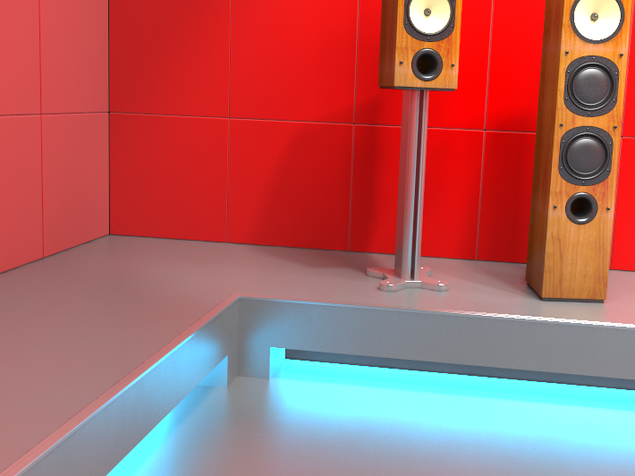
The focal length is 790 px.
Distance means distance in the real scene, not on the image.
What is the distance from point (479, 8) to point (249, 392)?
63.4 inches

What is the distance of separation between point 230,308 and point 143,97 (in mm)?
1237

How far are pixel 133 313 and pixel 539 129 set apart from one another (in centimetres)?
138

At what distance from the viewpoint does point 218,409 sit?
2.20m

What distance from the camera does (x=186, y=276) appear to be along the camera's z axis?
2.63m

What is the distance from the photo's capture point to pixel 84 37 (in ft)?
9.83

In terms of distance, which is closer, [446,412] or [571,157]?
[446,412]

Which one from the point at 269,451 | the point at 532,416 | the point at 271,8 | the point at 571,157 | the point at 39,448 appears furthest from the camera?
the point at 271,8

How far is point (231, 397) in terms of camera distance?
2.28m

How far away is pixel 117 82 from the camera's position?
3205mm

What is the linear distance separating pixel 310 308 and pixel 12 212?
105 cm

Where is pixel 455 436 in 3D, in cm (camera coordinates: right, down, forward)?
(36, 51, 205)

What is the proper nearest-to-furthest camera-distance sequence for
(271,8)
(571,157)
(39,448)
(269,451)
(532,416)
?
(39,448)
(269,451)
(532,416)
(571,157)
(271,8)

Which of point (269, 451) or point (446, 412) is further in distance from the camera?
point (446, 412)

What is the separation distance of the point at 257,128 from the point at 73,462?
6.09ft

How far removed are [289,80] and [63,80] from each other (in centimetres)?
82

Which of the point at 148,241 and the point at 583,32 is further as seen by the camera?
the point at 148,241

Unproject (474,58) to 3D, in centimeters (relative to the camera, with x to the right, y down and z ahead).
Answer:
(58, -67, 290)

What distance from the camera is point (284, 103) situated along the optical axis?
308 centimetres

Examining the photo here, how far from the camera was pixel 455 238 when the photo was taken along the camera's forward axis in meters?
3.03

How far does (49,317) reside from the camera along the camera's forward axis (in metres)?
2.14

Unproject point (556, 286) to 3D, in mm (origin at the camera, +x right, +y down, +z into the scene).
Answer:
(744, 152, 2433)

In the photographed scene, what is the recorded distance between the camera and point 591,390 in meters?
2.39
